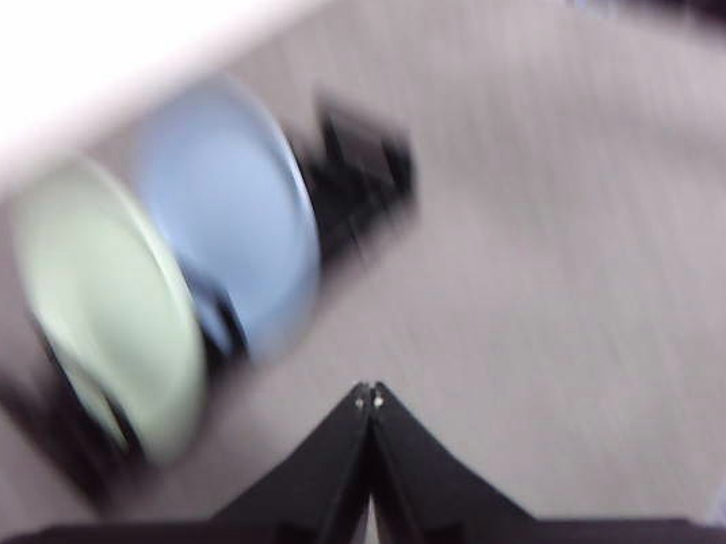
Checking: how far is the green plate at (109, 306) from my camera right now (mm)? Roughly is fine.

roughly 490 millimeters

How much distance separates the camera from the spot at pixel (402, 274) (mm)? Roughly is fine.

roughly 586 millimeters

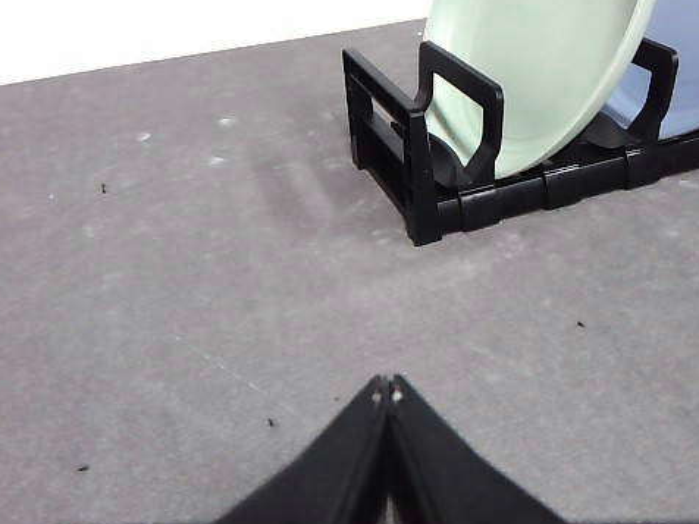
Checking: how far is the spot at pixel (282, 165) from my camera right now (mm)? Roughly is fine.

roughly 467 millimeters

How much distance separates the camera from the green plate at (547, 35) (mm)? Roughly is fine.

roughly 380 millimeters

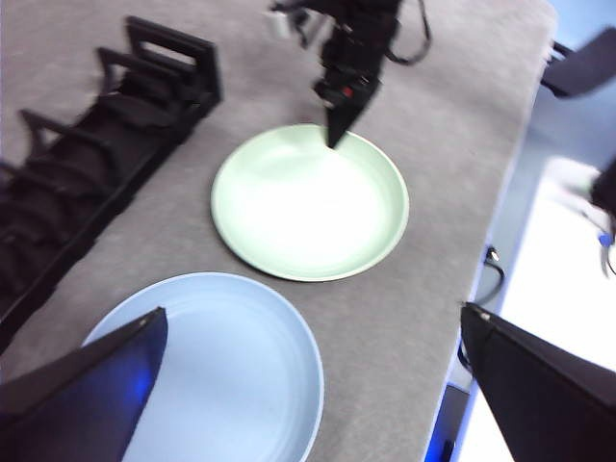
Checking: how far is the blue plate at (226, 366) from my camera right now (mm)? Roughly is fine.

roughly 372 millimeters

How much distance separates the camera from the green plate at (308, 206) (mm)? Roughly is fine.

roughly 470 millimeters

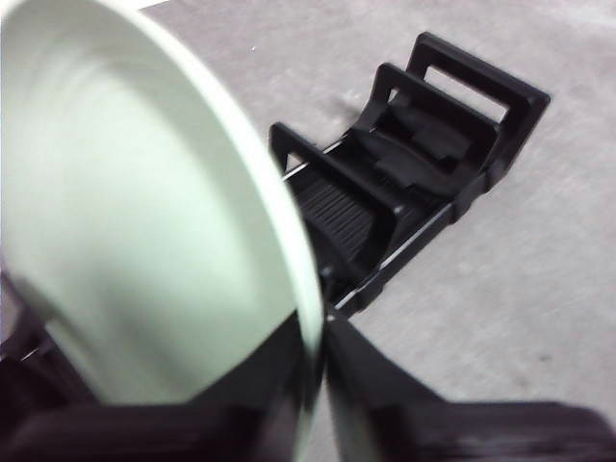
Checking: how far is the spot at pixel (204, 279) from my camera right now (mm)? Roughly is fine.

roughly 157 millimeters

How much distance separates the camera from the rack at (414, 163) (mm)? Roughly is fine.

roughly 353 millimeters

